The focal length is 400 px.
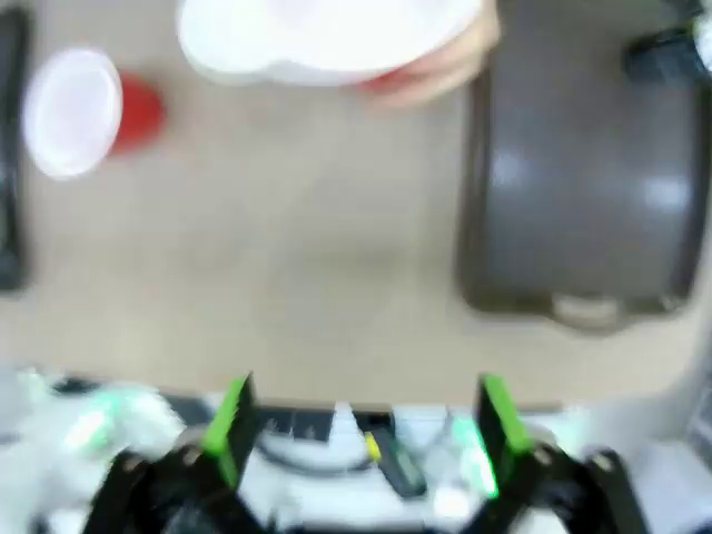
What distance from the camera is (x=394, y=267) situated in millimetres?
372

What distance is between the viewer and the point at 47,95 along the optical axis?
225 mm

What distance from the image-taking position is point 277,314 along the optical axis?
39.0 centimetres

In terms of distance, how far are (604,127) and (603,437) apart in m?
1.770

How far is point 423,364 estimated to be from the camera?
15.87 inches

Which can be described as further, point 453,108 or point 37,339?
point 37,339

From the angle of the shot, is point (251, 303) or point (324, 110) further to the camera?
point (251, 303)

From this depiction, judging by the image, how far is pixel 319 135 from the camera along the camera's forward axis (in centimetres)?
33.7

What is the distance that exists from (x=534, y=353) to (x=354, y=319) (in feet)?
0.639

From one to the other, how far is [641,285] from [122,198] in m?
0.558

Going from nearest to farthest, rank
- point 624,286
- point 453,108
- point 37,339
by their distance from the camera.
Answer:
1. point 453,108
2. point 624,286
3. point 37,339

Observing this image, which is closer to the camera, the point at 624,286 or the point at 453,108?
the point at 453,108

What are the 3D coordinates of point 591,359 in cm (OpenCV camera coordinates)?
(26.0, 9.5, 40.0)

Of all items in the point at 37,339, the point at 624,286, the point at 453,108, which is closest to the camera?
the point at 453,108

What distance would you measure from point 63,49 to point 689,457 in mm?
2445

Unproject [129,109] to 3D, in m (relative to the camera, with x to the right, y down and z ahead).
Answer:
(-0.171, -0.122, 0.246)

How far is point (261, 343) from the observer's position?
401 mm

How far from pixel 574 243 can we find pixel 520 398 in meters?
0.183

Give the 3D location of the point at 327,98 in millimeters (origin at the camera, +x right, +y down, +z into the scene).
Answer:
(-29, -154, 327)

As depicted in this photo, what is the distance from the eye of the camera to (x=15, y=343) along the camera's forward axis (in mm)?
421

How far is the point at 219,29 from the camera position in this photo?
271 mm

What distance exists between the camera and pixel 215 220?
1.191 ft

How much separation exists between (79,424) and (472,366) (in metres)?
0.654
